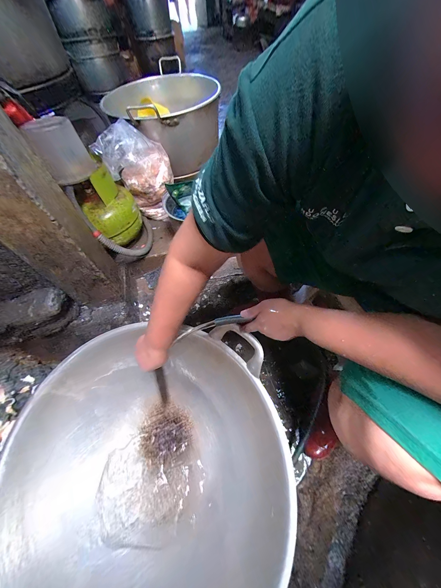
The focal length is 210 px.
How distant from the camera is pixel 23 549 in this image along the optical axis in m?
0.468

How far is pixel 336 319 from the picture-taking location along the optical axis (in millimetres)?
303

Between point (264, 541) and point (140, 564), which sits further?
point (140, 564)

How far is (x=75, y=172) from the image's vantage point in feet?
1.995

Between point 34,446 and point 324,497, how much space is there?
2.497 ft

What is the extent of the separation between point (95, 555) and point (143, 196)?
108.6 centimetres

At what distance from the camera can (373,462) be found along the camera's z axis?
278mm

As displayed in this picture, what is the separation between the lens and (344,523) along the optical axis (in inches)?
19.21

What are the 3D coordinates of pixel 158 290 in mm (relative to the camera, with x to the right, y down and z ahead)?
(-115, -6, 387)

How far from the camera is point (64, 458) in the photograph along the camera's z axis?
57.6 centimetres

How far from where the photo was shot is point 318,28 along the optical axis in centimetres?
13.6

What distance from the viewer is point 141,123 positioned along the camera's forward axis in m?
0.798

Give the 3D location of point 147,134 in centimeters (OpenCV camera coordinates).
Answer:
(-28.9, -62.9, 82.4)

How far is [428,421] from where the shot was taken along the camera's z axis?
234 mm

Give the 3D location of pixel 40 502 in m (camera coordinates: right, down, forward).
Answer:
(-0.450, 0.521, 0.522)

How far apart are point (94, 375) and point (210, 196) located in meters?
0.633

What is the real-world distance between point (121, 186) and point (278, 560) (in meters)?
1.132

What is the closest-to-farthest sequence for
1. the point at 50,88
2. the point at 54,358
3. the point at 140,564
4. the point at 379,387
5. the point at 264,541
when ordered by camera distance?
the point at 379,387 < the point at 264,541 < the point at 140,564 < the point at 54,358 < the point at 50,88

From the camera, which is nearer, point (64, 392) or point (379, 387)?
point (379, 387)

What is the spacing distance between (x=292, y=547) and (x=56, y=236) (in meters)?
0.798

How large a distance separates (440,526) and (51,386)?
0.838 meters

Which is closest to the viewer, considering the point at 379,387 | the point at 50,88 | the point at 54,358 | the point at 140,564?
the point at 379,387

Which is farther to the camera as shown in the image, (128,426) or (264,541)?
(128,426)
